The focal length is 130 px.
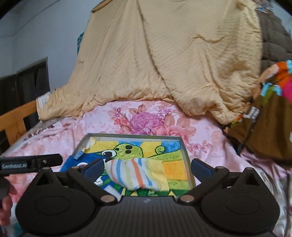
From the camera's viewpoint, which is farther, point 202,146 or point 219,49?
point 219,49

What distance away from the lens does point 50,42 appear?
3.295ft

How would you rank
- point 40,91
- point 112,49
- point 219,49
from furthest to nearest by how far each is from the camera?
point 40,91, point 112,49, point 219,49

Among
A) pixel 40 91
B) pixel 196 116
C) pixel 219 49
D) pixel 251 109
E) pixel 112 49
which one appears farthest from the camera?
pixel 40 91

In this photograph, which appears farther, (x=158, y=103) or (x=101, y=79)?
(x=101, y=79)

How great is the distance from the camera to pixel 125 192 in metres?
0.310

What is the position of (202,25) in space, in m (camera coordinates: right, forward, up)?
(0.350, 0.633, 0.646)

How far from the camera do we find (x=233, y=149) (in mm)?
397

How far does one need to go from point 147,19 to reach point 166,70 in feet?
1.413

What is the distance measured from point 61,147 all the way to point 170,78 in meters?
0.555

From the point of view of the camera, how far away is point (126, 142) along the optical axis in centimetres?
50.4

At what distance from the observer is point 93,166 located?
105 mm

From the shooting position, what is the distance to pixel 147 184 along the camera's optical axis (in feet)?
1.005

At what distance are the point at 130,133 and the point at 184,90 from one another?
0.936ft

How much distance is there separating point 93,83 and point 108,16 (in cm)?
63.1

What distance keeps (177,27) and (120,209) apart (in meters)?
0.942

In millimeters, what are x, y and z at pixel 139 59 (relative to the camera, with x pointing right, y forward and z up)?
(-42, 692, 378)

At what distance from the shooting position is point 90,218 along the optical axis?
41mm

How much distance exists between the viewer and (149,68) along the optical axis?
0.676m

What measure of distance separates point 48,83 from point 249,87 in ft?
5.924

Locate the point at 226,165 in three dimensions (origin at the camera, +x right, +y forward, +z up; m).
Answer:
(0.265, 0.388, -0.133)

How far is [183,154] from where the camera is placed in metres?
0.432

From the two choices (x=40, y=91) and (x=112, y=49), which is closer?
(x=112, y=49)
